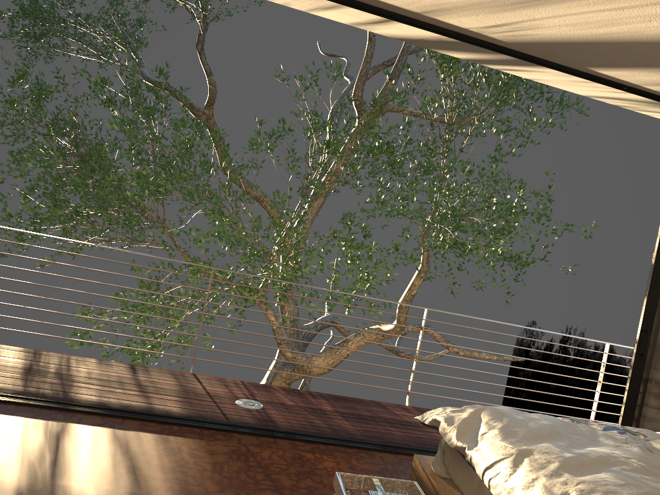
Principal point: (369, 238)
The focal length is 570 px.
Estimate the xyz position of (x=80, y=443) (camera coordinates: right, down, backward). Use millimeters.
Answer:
(-1330, 937, -2615)

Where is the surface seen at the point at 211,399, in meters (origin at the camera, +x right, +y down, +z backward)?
(-1.00, 1.01, -3.57)

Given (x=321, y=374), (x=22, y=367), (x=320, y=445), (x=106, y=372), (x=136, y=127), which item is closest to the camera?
(x=320, y=445)

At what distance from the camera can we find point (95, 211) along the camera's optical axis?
8577 mm

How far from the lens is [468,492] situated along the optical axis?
2230 millimetres

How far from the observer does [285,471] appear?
2.78 m

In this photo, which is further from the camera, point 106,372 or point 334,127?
point 334,127

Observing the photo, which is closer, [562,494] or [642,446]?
[562,494]

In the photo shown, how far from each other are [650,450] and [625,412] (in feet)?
4.91

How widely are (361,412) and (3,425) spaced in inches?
84.4

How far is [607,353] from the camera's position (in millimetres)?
4824

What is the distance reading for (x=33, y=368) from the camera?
3.45 metres

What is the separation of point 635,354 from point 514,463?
207 cm

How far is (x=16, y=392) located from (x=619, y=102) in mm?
4339

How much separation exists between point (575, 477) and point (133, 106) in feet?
30.1

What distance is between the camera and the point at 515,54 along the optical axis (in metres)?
3.47

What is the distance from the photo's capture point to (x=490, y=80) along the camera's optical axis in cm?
769

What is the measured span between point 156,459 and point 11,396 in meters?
0.97

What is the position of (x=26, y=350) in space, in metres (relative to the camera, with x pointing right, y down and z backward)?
(-2.27, 0.74, -3.77)

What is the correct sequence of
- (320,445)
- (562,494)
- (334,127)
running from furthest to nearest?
(334,127), (320,445), (562,494)

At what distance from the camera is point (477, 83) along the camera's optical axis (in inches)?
278

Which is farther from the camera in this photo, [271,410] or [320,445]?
[271,410]

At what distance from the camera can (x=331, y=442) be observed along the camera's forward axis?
3.26 m
